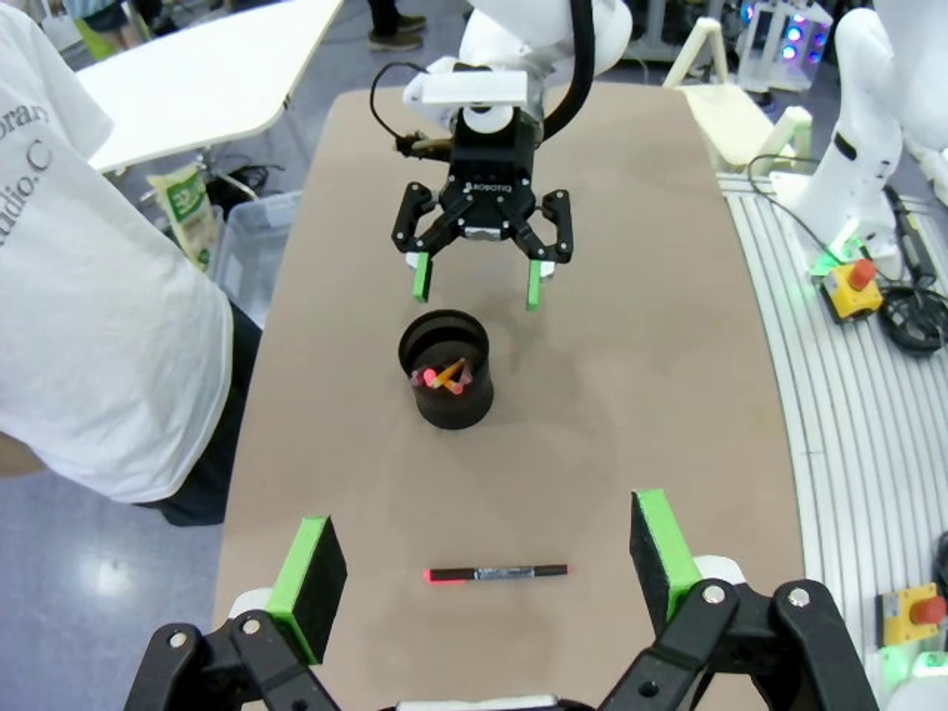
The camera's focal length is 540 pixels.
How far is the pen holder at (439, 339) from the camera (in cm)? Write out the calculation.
Physical size ≈ 11.9 cm
Edge pixels: (440, 310), (451, 428)
Size in pixels = sqrt((451 - 440)^2 + (428 - 310)^2) = 119 px
Depth = focal length * physical size / size in pixels = 540 * 11.9 / 119 = 54.0 cm
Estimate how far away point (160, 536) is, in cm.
144.5
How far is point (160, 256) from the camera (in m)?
0.60
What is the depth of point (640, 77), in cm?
224.9
